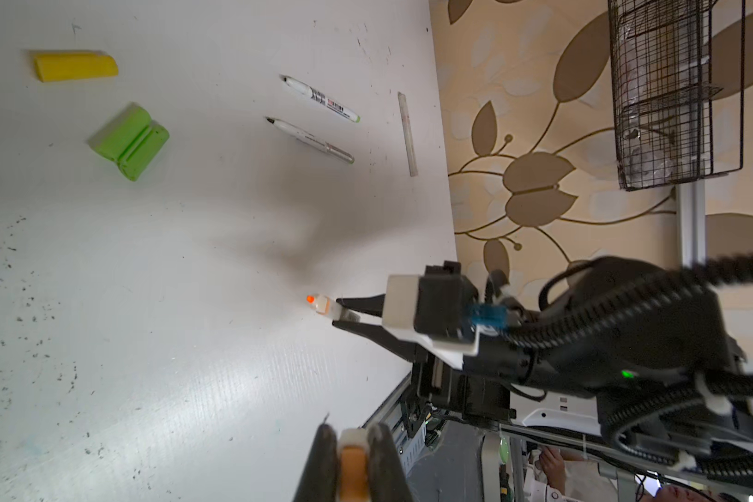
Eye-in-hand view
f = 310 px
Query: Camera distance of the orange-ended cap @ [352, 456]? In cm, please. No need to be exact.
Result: 8
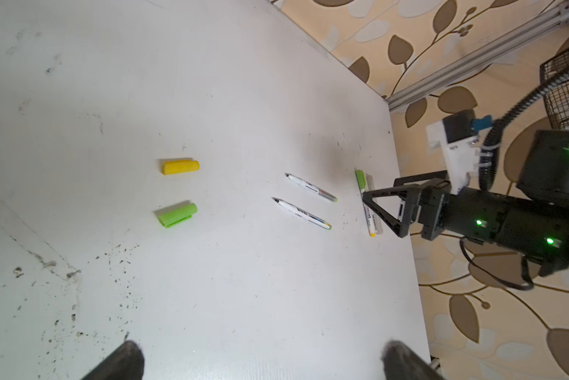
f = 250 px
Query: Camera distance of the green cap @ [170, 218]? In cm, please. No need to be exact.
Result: 26
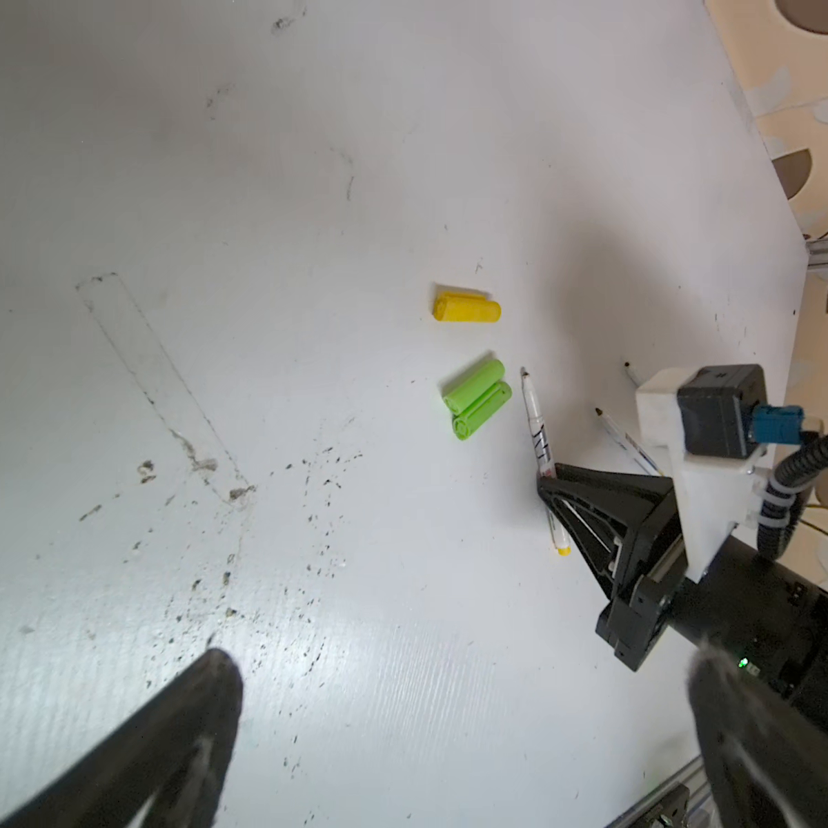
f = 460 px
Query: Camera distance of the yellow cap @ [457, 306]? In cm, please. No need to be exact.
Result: 24
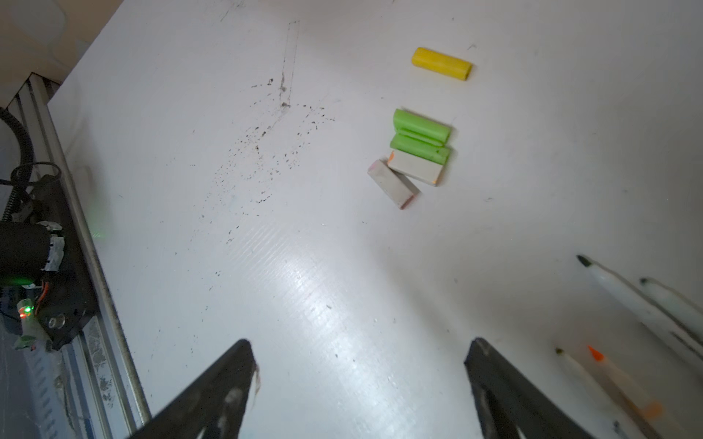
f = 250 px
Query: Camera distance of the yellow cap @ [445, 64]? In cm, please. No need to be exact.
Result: 18
